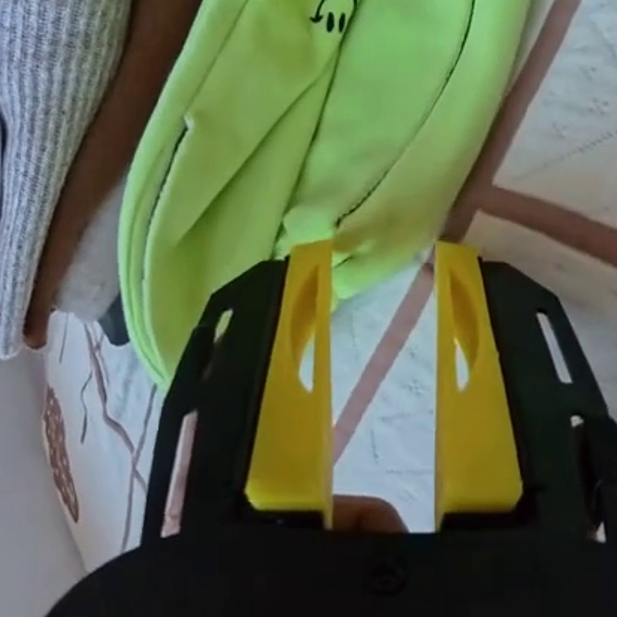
Question: I'd like to know the distance between the spot at x=33, y=233 and the spot at x=115, y=39. In centimeters, please. Just the number.
Answer: 18.6

Question: How far back from the lens is the spot at x=48, y=307 in centimeters? Just the number.
Answer: 39.7

Question: At what distance from the camera does the spot at x=523, y=39 appear in centimeters? Just the number.
Answer: 16.9

Question: Does the spot at x=396, y=568 fall at a range of less than 10cm from the camera?
Answer: yes

Question: Under 68cm from the camera, the spot at x=11, y=416?
Answer: no

Question: Guess how far the spot at x=613, y=238 is from the lens. In centimeters, please. Just the number.
Answer: 14.2

